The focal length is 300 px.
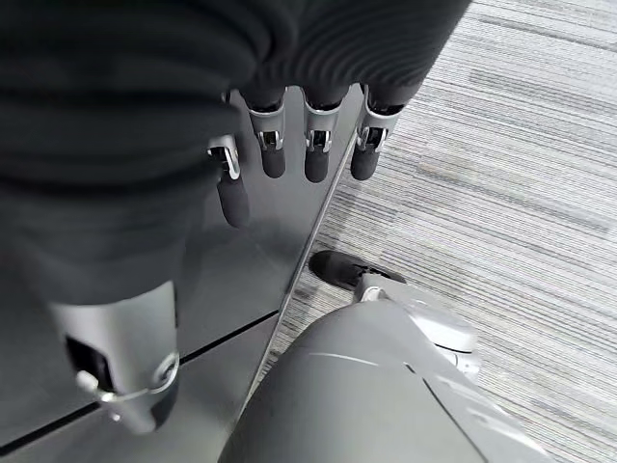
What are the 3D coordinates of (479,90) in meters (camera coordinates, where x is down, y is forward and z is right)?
(-0.295, 0.585, 0.355)

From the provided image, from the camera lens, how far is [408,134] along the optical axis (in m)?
0.605

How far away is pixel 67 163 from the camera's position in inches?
1.85

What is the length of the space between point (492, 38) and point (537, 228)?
1.242ft

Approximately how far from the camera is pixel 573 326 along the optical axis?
1.654 ft

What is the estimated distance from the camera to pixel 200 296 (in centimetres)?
18.6

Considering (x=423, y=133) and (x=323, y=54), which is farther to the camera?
(x=423, y=133)

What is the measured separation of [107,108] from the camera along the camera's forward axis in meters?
0.046

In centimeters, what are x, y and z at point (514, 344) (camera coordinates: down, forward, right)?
(17.1, 51.9, 37.5)

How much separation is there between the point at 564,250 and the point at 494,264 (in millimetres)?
113

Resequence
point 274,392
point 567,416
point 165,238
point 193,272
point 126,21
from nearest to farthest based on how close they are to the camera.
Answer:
point 126,21 → point 165,238 → point 274,392 → point 193,272 → point 567,416

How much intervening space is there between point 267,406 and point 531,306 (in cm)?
59.9

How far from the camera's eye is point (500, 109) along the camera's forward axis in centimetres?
57.3

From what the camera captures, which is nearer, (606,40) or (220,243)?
(220,243)

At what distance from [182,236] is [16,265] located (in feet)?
0.181

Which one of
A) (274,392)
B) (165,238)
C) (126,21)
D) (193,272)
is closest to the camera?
(126,21)

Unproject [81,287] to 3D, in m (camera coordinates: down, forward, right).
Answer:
(0.008, 0.057, -0.040)

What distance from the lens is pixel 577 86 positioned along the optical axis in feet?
1.794

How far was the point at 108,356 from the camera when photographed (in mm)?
67

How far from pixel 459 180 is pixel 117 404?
63.0 centimetres

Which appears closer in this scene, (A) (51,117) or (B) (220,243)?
(A) (51,117)

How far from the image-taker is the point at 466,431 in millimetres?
72

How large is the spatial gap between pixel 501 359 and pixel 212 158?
624 millimetres
